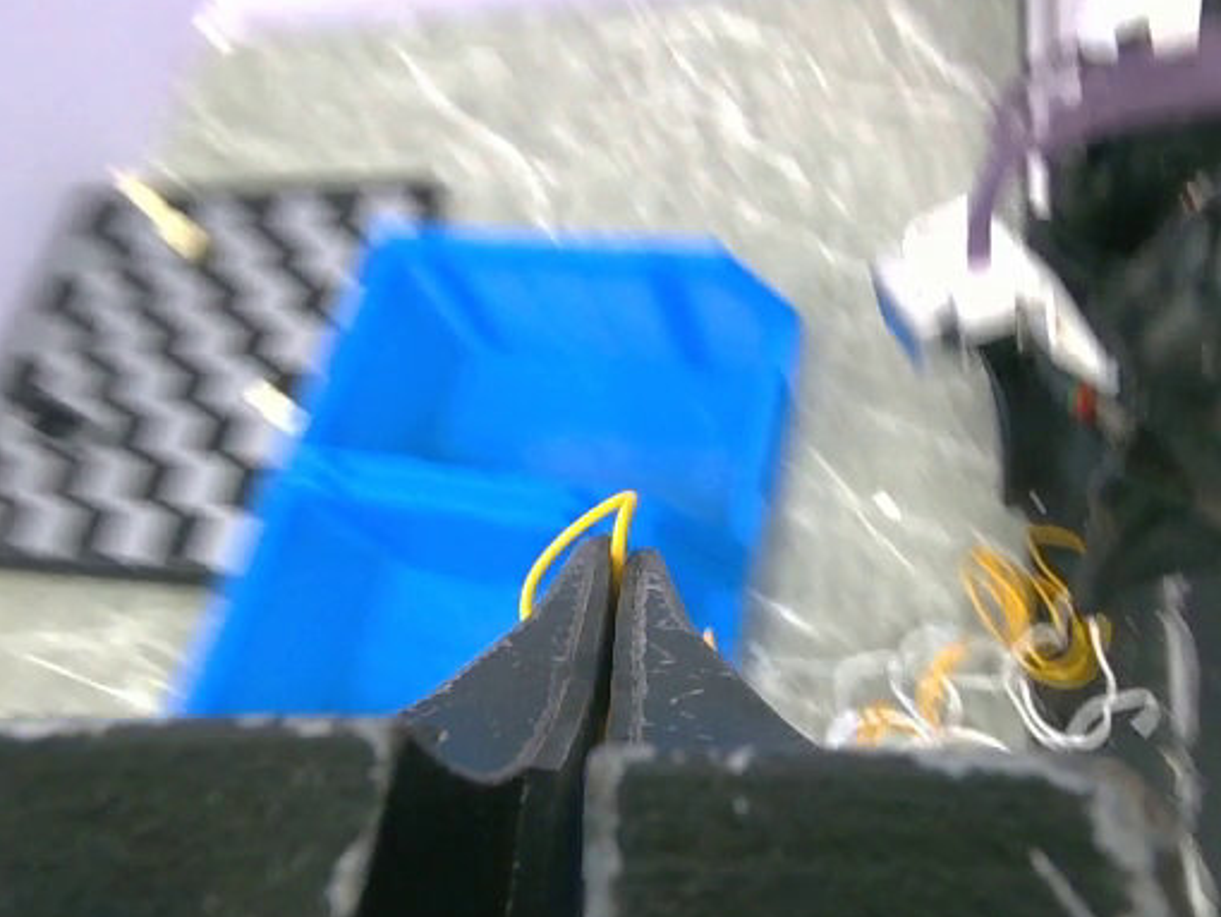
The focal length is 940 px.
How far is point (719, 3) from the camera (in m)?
0.716
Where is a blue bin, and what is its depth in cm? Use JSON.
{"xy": [518, 377], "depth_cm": 59.9}
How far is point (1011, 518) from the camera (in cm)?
49.3
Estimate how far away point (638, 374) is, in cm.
58.0
